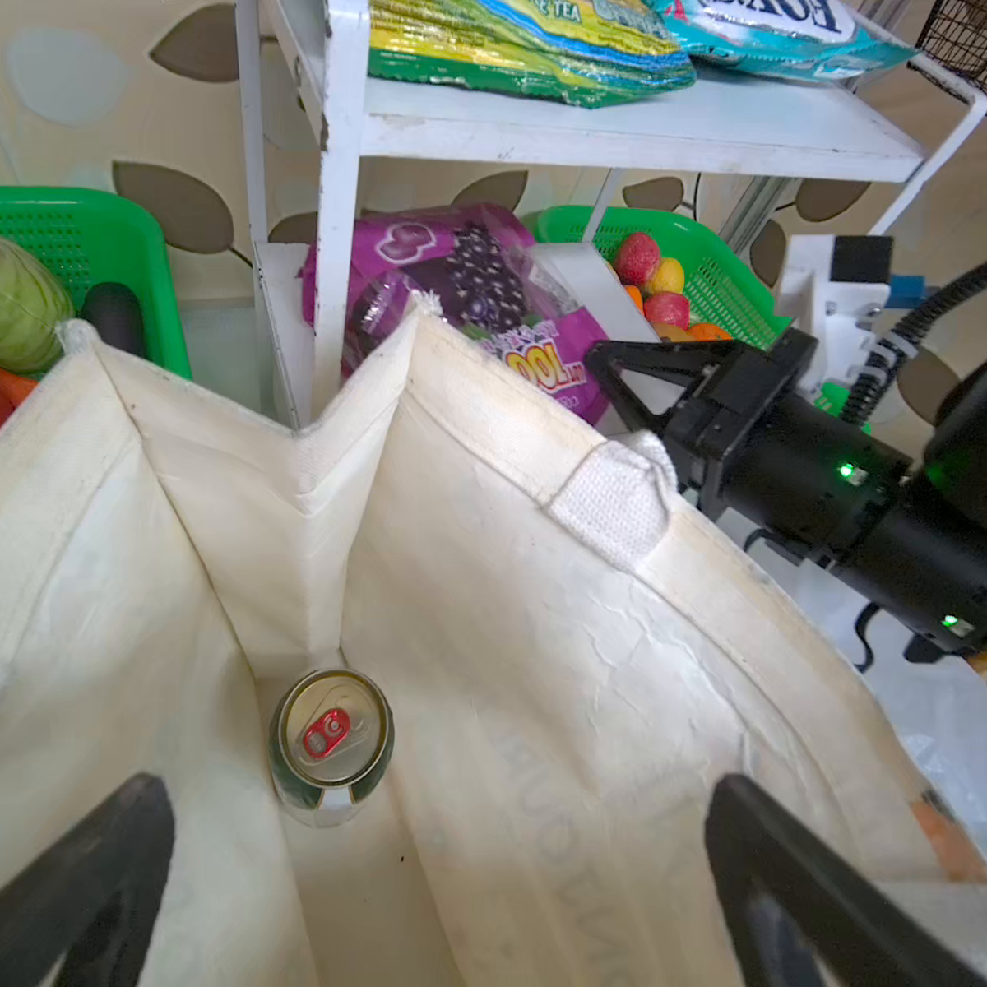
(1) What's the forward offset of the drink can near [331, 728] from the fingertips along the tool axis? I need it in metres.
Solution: 0.137
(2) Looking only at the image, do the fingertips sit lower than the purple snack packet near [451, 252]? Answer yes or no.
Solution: Yes
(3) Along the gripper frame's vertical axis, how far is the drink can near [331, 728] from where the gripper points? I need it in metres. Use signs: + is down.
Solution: 0.135
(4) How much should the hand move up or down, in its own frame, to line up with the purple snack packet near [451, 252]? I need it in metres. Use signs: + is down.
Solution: -0.062
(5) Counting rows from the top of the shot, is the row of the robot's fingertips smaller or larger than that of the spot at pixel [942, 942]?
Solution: Smaller
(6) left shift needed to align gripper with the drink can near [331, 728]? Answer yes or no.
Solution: Yes
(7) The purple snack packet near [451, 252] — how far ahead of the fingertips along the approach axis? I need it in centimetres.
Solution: 28.3
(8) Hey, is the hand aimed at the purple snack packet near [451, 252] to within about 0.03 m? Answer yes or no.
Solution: No
